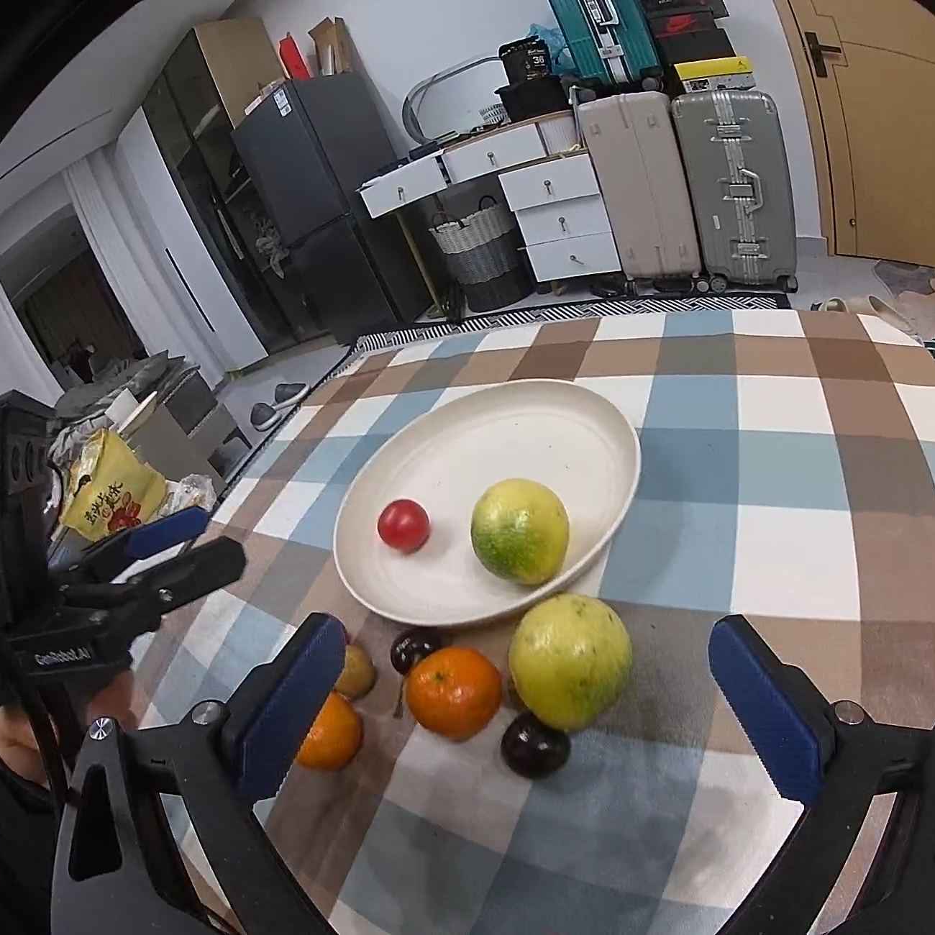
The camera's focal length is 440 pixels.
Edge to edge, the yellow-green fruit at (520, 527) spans 52 mm.
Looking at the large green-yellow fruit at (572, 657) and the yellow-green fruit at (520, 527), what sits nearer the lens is the large green-yellow fruit.
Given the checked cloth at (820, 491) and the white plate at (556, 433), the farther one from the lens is the white plate.
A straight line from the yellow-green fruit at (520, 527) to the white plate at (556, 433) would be 139 mm long.
